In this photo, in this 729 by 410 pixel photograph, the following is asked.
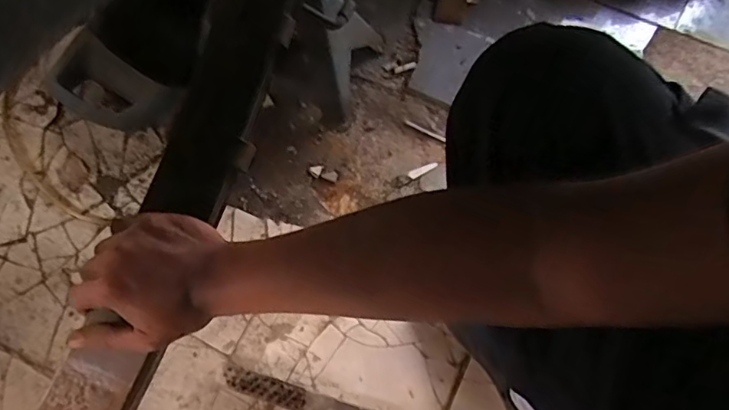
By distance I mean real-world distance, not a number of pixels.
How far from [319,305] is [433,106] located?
512 millimetres

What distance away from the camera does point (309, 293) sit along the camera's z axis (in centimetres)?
38.7

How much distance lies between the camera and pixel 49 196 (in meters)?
0.719

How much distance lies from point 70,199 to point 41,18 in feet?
1.907

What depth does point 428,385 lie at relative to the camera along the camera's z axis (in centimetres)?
67.8

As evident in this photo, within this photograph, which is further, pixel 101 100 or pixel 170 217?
pixel 101 100

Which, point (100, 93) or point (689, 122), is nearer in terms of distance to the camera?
point (689, 122)

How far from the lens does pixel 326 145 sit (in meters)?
0.807

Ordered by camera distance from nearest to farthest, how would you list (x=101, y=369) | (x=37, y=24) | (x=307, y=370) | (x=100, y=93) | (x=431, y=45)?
(x=37, y=24)
(x=101, y=369)
(x=307, y=370)
(x=100, y=93)
(x=431, y=45)

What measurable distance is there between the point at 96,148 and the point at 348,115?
0.360 m

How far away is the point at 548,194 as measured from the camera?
0.301 meters

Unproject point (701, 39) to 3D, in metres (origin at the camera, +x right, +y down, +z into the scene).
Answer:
(0.507, -0.249, 0.876)

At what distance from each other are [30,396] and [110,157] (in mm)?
323

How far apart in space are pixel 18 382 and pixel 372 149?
0.547 m

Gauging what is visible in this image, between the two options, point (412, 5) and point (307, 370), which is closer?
point (307, 370)

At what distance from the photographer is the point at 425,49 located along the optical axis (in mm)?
853

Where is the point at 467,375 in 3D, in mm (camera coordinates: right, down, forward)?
(124, 207, 674)

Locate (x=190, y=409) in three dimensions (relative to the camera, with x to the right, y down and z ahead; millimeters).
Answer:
(-210, 247, 653)

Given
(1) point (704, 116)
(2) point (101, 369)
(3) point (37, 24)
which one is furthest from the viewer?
(2) point (101, 369)

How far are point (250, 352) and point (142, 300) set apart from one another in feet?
0.966

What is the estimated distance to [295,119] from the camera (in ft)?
2.689

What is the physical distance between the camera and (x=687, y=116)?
0.336 meters

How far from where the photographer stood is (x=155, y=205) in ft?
1.713
